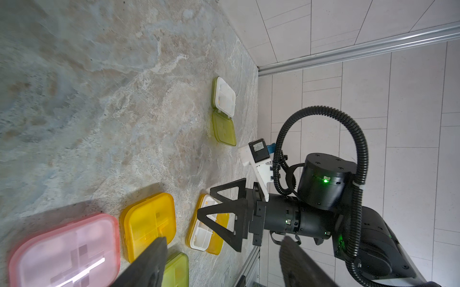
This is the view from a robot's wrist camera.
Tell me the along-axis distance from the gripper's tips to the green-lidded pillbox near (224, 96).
Estimated 12.7 in.

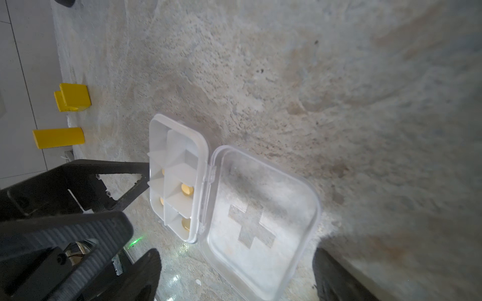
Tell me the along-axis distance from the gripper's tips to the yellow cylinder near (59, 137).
Estimated 8.7 in.

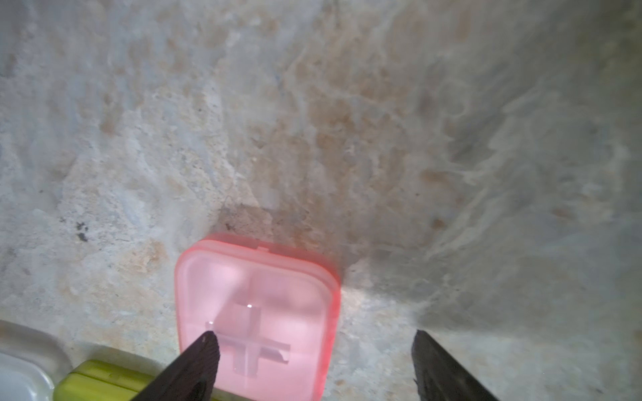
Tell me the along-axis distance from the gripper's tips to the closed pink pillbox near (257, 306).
Estimated 0.4 in.

